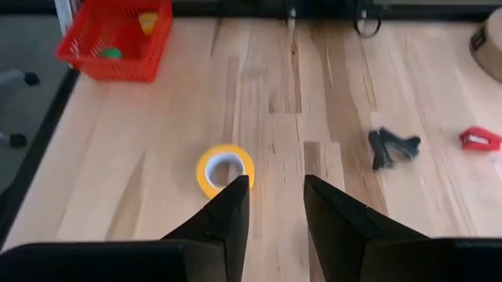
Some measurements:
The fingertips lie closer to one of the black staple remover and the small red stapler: the black staple remover.
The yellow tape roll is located 19.4 centimetres from the end effector's fingertips.
